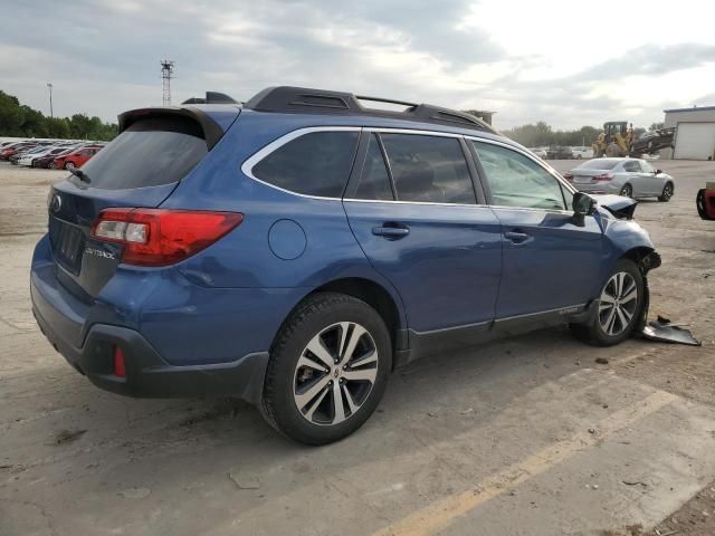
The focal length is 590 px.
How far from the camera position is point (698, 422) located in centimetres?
363

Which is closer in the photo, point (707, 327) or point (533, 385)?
point (533, 385)

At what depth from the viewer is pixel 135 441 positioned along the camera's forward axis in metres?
3.27

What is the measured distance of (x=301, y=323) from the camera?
297 centimetres

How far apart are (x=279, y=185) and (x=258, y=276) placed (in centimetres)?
50

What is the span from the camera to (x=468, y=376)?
4.34m

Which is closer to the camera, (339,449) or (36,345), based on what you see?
(339,449)

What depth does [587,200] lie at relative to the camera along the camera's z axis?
443 cm

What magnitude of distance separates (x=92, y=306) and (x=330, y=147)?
4.79 ft

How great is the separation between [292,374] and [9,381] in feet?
7.42

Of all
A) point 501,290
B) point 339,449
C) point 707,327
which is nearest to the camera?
point 339,449

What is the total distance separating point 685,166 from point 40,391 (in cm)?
4770

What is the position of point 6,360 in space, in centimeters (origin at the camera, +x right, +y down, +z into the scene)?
(-258, 68, 434)

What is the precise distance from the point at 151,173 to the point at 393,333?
1.60m

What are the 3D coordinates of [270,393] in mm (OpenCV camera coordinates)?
(-435, 631, 2973)

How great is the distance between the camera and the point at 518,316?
4.17m

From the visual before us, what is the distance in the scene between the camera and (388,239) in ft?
10.8

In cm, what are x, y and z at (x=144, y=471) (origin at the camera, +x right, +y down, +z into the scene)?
(-107, 103, 298)

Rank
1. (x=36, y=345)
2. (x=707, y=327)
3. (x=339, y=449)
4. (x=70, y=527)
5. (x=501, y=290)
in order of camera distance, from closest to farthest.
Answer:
(x=70, y=527) < (x=339, y=449) < (x=501, y=290) < (x=36, y=345) < (x=707, y=327)

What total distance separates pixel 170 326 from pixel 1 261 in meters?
6.55

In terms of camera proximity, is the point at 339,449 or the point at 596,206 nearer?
the point at 339,449

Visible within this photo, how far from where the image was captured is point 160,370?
2.64m

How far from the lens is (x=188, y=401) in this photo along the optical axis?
3.80 metres
